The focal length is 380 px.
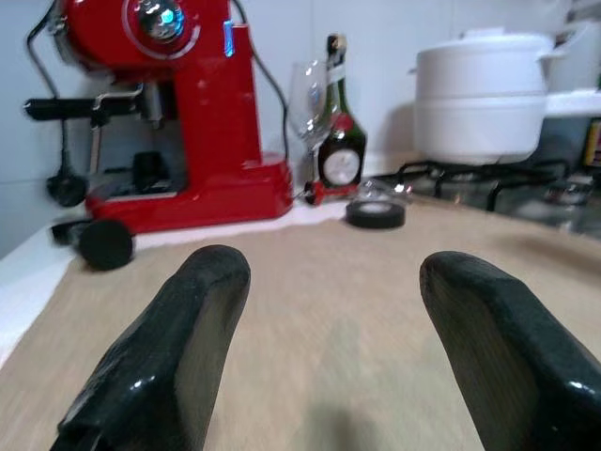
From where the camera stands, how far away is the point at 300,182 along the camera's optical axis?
2.096 ft

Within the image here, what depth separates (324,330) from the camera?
22.9 cm

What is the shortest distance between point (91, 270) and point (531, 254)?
0.39m

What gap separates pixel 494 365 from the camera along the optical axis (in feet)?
0.22

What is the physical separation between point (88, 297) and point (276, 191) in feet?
0.84

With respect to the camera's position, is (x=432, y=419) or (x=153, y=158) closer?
(x=432, y=419)

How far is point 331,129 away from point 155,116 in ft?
0.83

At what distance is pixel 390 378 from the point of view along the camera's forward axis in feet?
0.61

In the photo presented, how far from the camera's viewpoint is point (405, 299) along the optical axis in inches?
10.23

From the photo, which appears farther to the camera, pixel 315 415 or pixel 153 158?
pixel 153 158

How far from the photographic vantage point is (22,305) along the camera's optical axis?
0.922 ft

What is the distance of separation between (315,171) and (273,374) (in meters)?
0.43

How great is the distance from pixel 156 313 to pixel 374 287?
0.23 m

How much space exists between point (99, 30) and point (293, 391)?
0.41 meters

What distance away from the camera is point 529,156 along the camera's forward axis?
572 mm

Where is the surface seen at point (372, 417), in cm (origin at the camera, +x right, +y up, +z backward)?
(2.9, -8.3, -16.4)

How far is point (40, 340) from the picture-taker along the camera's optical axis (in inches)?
9.22

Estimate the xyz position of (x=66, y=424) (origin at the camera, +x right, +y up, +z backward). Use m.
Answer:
(-0.033, -0.028, -0.052)

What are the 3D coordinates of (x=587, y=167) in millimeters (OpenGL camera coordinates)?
(487, 102, -653)

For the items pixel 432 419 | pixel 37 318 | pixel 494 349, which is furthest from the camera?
pixel 37 318

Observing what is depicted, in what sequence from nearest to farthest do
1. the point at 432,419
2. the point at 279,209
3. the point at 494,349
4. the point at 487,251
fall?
the point at 494,349
the point at 432,419
the point at 487,251
the point at 279,209

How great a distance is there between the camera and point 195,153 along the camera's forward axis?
1.482ft

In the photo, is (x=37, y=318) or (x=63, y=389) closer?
(x=63, y=389)
